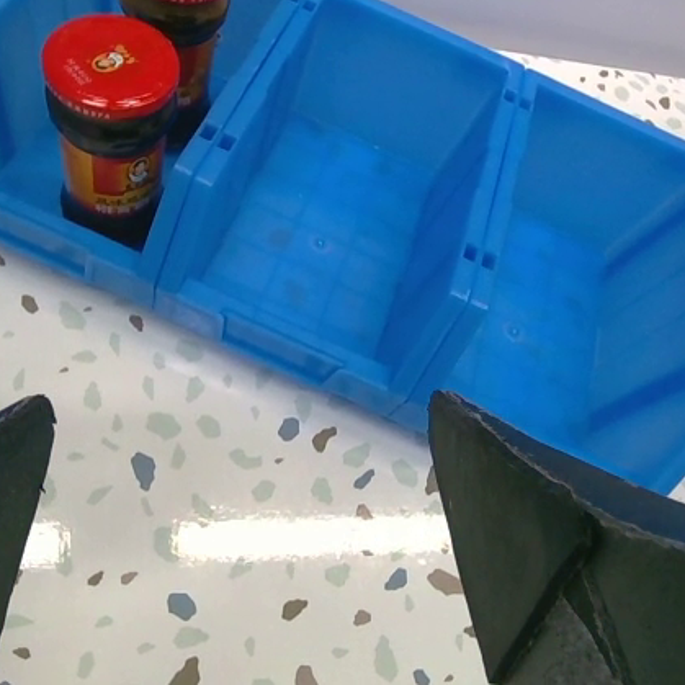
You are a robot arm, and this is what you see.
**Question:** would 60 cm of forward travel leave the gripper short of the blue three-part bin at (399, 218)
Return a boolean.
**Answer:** False

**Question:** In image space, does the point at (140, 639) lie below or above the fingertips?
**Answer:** Below

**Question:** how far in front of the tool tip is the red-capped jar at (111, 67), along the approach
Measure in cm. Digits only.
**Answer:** 20.7

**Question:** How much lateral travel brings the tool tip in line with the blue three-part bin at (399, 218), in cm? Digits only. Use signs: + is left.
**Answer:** -10.2

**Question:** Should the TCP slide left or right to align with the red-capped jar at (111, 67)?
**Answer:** left

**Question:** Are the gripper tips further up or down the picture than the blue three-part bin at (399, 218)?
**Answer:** Down

